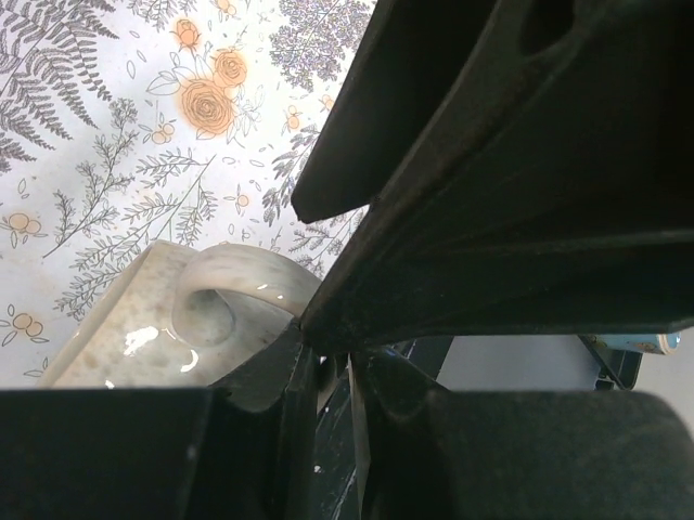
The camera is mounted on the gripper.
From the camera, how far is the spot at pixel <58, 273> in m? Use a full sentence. The distance from the camera to the spot at pixel <58, 273> is 0.268m.
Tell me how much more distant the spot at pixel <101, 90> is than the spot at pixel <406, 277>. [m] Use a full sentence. The spot at pixel <101, 90> is farther from the camera than the spot at pixel <406, 277> by 0.202m.
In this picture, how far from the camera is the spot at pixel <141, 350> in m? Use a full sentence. The picture puts the spot at pixel <141, 350> at a depth of 0.116m.
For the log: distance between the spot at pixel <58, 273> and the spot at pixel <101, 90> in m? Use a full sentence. Taking depth into account, the spot at pixel <58, 273> and the spot at pixel <101, 90> are 0.127m apart.
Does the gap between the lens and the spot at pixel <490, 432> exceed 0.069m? nope
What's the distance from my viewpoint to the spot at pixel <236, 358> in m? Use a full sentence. From the viewpoint of this photo, the spot at pixel <236, 358> is 0.126m away.
